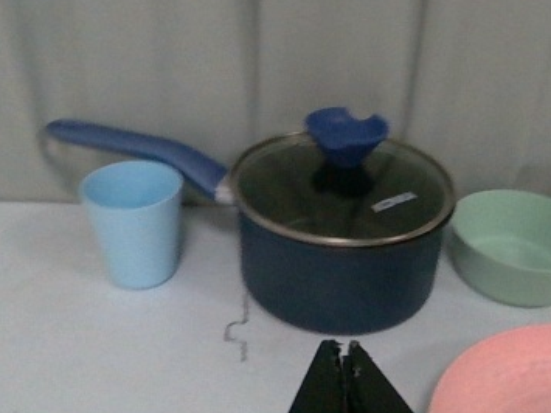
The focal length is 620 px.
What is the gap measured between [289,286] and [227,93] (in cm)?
17.2

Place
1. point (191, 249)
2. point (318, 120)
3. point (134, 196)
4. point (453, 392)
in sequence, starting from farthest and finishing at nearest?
point (191, 249) > point (134, 196) > point (318, 120) > point (453, 392)

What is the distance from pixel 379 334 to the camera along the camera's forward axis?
45.9 centimetres

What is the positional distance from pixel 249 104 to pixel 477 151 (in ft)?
0.676

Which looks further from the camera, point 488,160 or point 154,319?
point 488,160

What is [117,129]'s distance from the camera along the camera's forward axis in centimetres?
51.8

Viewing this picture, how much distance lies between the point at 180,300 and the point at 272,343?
8.6 cm

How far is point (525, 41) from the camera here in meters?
0.483

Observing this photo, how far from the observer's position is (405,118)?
533 millimetres

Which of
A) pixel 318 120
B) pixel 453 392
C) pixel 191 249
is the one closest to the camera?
pixel 453 392

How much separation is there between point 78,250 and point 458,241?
1.064 feet

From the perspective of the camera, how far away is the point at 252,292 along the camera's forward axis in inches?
19.07

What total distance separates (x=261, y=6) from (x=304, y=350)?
0.839 feet

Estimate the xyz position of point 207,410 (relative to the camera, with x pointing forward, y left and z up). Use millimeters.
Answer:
(393, 44, -130)

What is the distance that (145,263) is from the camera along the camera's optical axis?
48.0 centimetres

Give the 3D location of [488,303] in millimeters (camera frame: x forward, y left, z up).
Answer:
(491, -169, -77)

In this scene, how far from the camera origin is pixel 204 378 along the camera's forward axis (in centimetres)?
41.9

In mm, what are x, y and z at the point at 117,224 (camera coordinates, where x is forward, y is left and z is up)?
(451, 115, -13)

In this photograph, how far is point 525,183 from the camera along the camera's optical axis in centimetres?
57.9

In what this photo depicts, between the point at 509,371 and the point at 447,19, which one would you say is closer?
the point at 509,371

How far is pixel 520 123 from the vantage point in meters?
0.531

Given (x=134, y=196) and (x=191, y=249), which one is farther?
(x=191, y=249)

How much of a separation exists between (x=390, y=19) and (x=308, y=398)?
1.433ft
